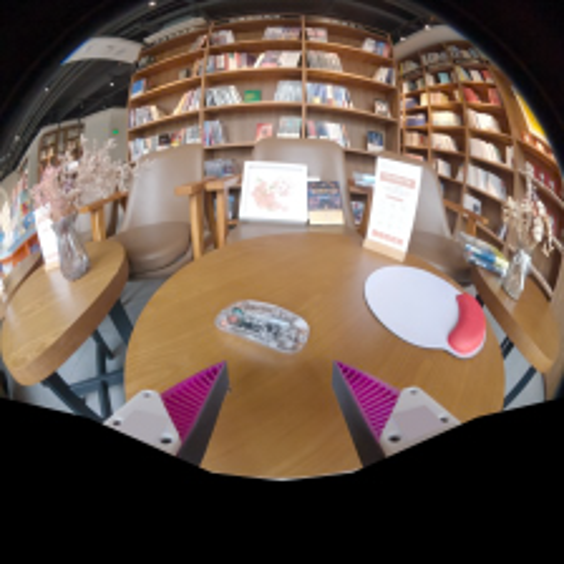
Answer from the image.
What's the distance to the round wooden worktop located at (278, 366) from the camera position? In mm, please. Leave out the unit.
227
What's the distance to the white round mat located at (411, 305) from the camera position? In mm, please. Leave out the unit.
315
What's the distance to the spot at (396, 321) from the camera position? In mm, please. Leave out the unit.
287
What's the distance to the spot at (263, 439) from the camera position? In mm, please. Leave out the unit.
155
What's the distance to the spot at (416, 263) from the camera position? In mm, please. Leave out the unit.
450
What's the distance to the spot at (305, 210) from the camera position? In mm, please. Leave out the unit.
937
